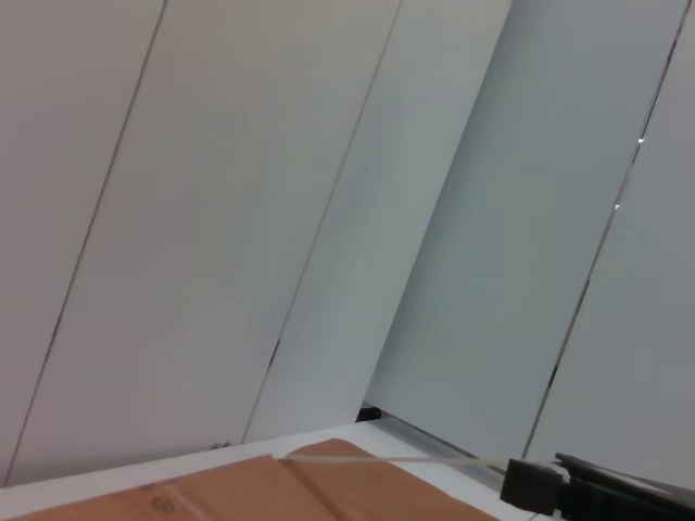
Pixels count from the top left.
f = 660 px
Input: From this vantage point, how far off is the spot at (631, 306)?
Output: 94 cm.
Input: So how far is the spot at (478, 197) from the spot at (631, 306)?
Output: 28 cm.
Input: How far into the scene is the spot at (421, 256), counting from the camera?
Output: 111 cm.
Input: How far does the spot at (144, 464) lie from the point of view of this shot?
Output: 71 cm.
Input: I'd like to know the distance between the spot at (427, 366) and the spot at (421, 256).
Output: 18 cm.
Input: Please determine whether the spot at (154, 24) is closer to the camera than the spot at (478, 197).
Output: Yep.
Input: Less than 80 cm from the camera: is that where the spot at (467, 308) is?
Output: Nope.
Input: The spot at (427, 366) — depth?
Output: 109 cm.
